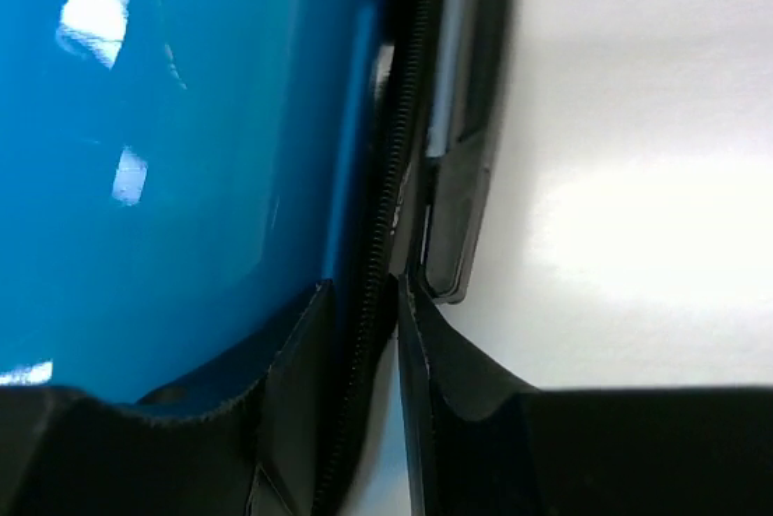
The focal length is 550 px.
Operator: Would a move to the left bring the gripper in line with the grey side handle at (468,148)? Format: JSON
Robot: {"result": false}
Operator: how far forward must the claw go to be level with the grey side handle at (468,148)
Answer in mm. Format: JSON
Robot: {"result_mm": 33}
